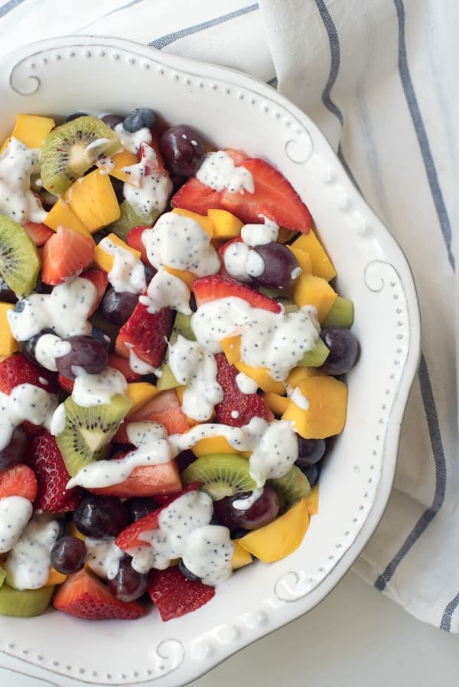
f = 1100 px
From the viewpoint of this photo, the mango chunk @ <278, 535> is forty-nine centimetres away.
The camera is separated from the sliced strawberry @ <92, 600> by forty-eight centimetres.
The actual distance between the green kiwi slice @ <89, 431> and the mango chunk @ <278, 535> is close to ten centimetres.
The segment joining the sliced strawberry @ <92, 600> and the surface at <98, 441> has a length of seven centimetres.
A straight line from the surface at <206, 108> to the surface at <233, 556> would be twenty centimetres long.
The surface at <233, 556> appears at a camera distance of forty-nine centimetres.
